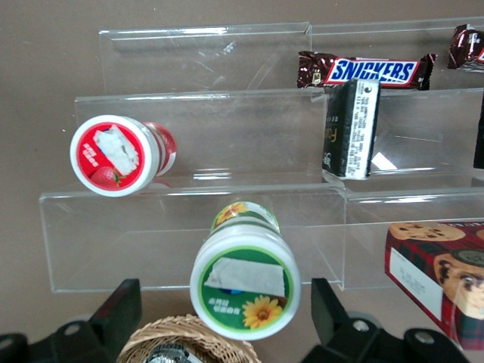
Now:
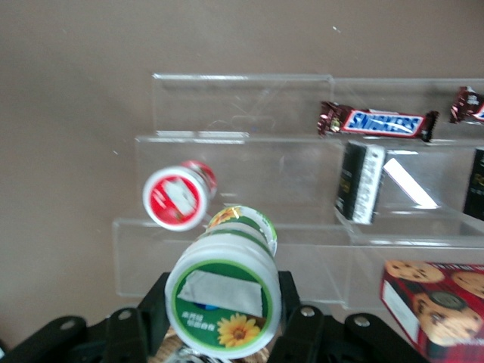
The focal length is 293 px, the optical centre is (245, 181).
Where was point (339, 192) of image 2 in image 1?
[326, 146]
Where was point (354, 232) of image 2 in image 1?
[347, 190]
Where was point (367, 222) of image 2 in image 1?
[363, 177]
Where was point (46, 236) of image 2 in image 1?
out of view
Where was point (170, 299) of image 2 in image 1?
moved
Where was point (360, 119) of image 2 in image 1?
[345, 67]
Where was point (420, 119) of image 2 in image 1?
[415, 63]
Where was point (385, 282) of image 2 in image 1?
[391, 250]
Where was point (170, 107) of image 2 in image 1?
[124, 71]
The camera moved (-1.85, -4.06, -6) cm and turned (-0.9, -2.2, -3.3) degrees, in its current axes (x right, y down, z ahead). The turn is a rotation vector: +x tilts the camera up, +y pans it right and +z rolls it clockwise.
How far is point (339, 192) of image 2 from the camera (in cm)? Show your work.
Match in image 1: (326, 146)
Lens distortion: small
Corrected for the turn = (326, 146) rotated by (0.9, 2.2, 3.3) degrees = (340, 146)
Shift in y = 146 - 192 = -46 px
Pixels from centre = 146 - 181 = -35 px
Depth = (focal length × move down - pixels from centre × move ahead) / shift = (293 × (-4.06) - (-35) × (-6)) / (-46) = (-1189.58 - 210) / (-46) = -1399.58 / (-46) = 30.4 cm
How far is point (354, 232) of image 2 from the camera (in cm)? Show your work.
Match in image 1: (347, 190)
Lens distortion: small
Corrected for the turn = (347, 190) rotated by (0.9, 2.2, 3.3) degrees = (359, 192)
Shift in y = 192 - 232 = -40 px
Pixels from centre = 192 - 181 = 11 px
Depth = (focal length × move down - pixels from centre × move ahead) / shift = (293 × (-4.06) - 11 × (-6)) / (-40) = (-1189.58 - (-66)) / (-40) = -1123.58 / (-40) = 28.1 cm
